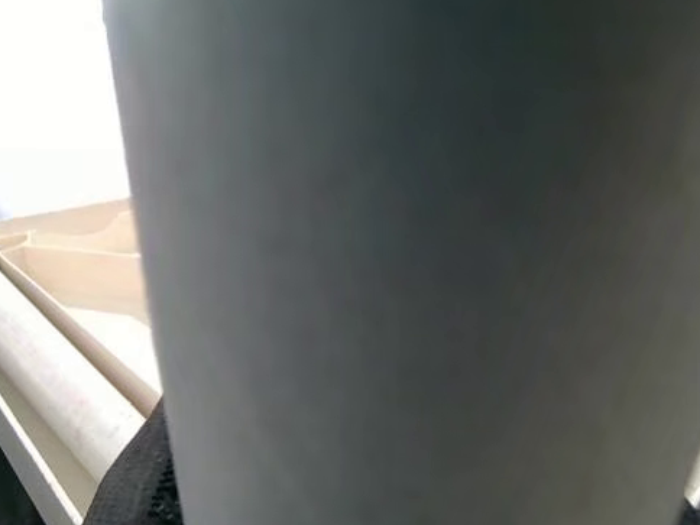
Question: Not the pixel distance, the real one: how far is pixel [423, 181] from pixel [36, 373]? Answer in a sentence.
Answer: The distance is about 29.4 cm.

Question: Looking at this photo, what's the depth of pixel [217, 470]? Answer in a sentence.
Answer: The depth is 5.8 cm.

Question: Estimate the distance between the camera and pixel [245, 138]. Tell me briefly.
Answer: 4.6 cm, roughly.

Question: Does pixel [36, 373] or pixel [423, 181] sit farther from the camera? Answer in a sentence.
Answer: Pixel [36, 373] is farther.

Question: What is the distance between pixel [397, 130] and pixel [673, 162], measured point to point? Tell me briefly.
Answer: Looks like 2.1 cm.

